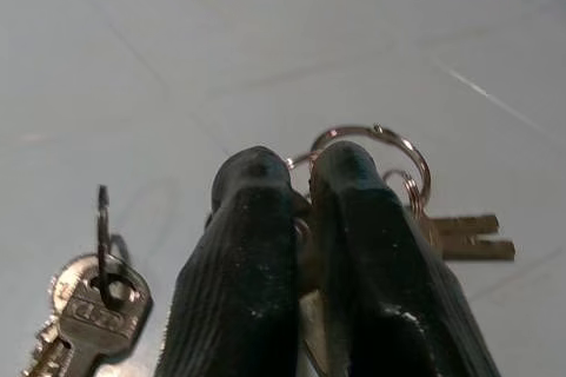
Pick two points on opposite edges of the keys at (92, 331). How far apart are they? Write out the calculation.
Real span ≈ 2.1 cm
Edge pixels: (52, 313), (133, 350)
Span in the image = √((133 − 52)² + (350 − 313)²) = 89 px
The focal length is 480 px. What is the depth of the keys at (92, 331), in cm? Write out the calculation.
Distance = focal length × real span / span in the image = 480 × 2.1 / 89 = 11.3 cm
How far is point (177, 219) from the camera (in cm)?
13.7
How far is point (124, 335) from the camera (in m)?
0.110
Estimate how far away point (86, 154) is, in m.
0.150
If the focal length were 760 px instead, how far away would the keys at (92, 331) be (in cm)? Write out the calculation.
Distance = focal length × real span / span in the image = 760 × 2.1 / 89 = 17.9 cm
